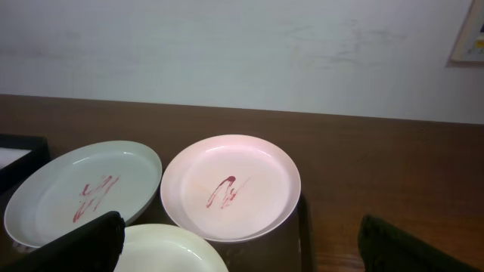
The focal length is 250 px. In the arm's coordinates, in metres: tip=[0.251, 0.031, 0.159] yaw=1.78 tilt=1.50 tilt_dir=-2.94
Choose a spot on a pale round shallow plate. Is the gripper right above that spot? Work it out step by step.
Pale round shallow plate: pixel (231, 188)
Where the gripper would land: below the picture
Gap right in the picture ≈ -0.014 m
Gap up in the picture ≈ 0.201 m
Picture right, in the arm's axes = (cos(yaw), sin(yaw)) = (cos(1.78), sin(1.78)) = (-0.208, 0.978)
Picture up, in the arm's axes = (-sin(yaw), cos(yaw)) = (-0.978, -0.208)
Move = gap right × picture right + gap up × picture up = -0.014 × (-0.208, 0.978) + 0.201 × (-0.978, -0.208) = (-0.194, -0.055) m
New position = tip + move = (0.251, 0.031) + (-0.194, -0.055) = (0.057, -0.024) m
Length of the move = √((-0.194)² + (-0.055)²) = 0.202 m
Lined up (within 0.02 m)? 0.202 ≥ 0.02, so no
